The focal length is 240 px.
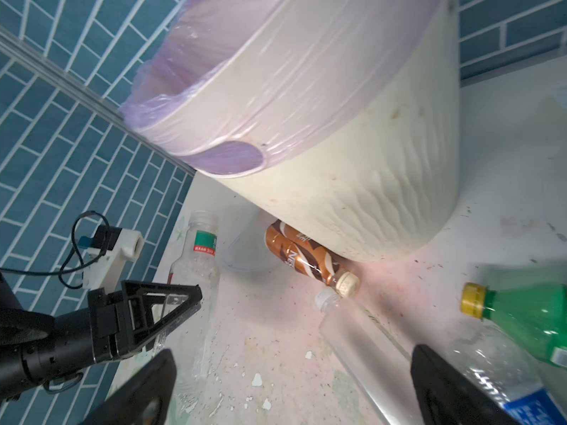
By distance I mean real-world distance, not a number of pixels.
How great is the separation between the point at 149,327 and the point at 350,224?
211 millimetres

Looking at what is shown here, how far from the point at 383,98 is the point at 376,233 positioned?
145 millimetres

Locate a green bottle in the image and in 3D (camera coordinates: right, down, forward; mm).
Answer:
(551, 319), at (209, 78, 176)

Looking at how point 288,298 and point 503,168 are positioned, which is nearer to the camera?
point 503,168

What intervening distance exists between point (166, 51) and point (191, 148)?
0.603ft

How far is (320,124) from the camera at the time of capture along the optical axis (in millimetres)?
132

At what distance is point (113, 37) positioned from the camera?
49.9 centimetres

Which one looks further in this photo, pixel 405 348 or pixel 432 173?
pixel 405 348

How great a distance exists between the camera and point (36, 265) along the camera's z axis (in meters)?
0.577

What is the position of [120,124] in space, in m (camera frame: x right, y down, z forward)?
(-0.470, -0.237, 0.719)

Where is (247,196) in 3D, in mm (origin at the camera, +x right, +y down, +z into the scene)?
(-31, -12, 210)

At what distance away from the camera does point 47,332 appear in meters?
0.217

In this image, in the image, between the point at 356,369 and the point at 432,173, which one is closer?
the point at 432,173

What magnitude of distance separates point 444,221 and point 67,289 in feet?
2.717

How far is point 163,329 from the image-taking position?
0.232 meters

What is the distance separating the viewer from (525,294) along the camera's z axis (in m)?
0.198

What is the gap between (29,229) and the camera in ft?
1.883

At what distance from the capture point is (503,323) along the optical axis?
20.3 centimetres
